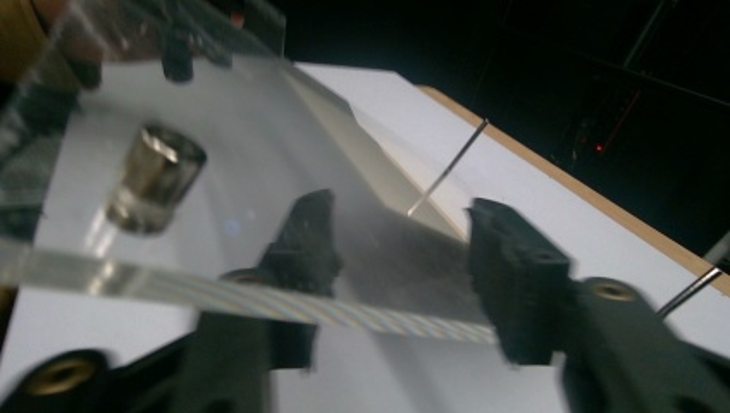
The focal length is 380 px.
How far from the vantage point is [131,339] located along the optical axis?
0.589 ft

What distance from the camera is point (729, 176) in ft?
4.589

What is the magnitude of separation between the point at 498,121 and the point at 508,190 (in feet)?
4.138

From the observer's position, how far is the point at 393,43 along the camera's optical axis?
1.115m

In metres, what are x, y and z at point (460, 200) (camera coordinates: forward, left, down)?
(0.370, -0.095, -0.006)

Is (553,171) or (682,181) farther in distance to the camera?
(682,181)

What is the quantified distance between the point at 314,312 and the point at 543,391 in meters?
0.198

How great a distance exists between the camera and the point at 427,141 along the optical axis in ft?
1.558

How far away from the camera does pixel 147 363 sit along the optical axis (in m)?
0.060

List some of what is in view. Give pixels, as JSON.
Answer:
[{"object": "short metal post", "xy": [155, 176]}]

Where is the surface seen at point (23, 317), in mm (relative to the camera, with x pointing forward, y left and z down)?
(176, 162, 53)

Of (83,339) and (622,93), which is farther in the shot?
(622,93)

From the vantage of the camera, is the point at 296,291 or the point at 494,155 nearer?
the point at 296,291

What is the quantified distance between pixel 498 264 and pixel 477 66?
1.489 meters

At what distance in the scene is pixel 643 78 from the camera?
0.973 m

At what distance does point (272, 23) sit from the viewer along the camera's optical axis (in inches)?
9.11

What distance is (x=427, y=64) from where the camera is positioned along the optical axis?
1245mm

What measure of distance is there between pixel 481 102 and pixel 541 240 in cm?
159.0
